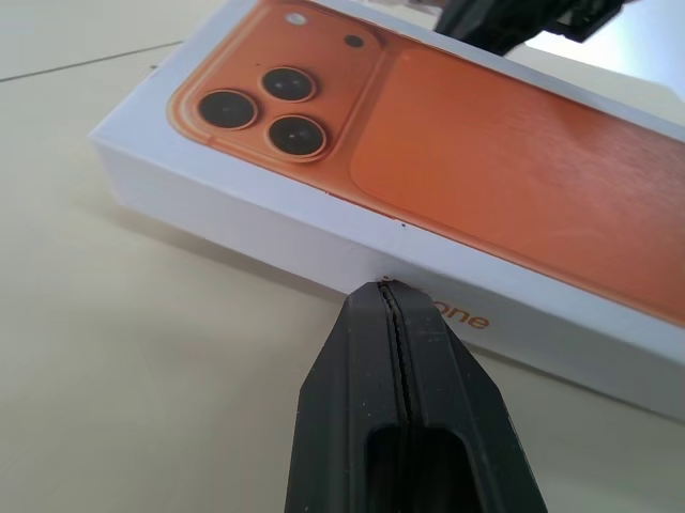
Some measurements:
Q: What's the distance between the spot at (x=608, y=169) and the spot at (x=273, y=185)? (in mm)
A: Just about 95 millimetres.
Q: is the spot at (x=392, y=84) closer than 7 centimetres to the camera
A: No
